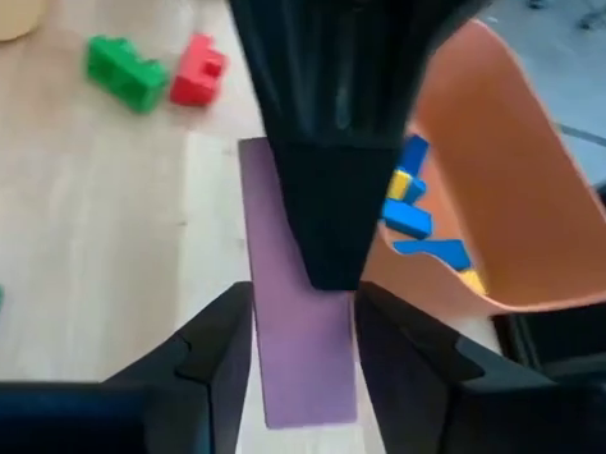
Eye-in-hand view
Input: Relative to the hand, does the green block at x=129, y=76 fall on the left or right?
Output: Left.
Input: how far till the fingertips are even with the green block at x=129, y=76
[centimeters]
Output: Around 25.9 cm.
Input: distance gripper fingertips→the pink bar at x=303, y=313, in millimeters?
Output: Around 9 mm.
